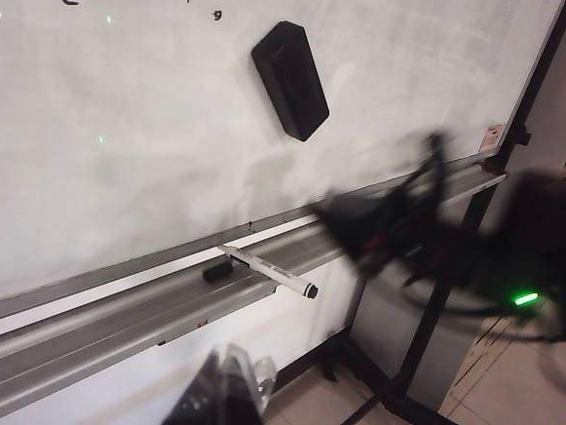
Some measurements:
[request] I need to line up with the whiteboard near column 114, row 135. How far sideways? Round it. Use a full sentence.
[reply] Relative to the jaws, the side-to-side position of the whiteboard near column 114, row 135 is 4 inches to the left.
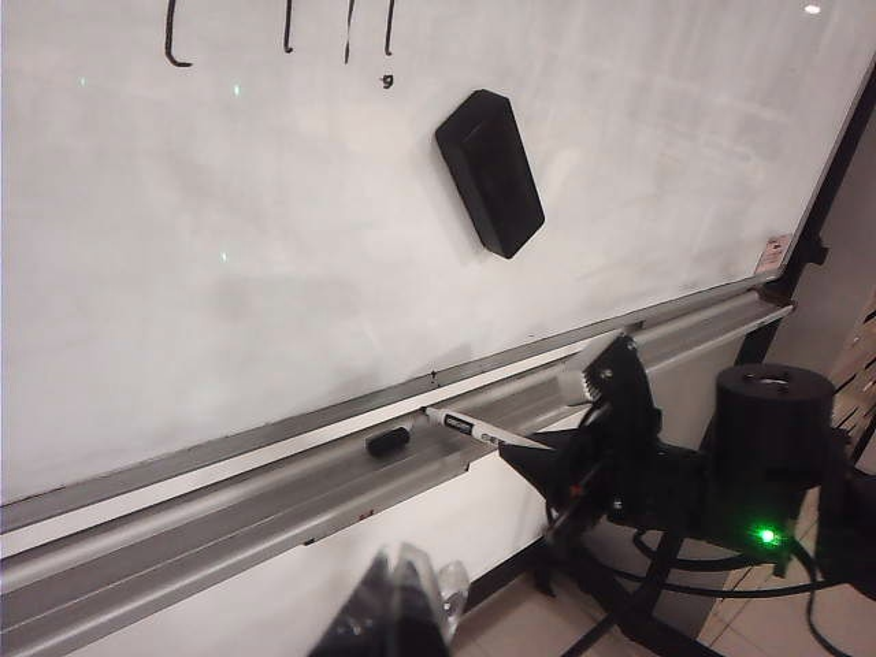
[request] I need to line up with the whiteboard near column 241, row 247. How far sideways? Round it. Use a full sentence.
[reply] Relative to the jaws, the side-to-side position of the whiteboard near column 241, row 247 is 4 inches to the left.
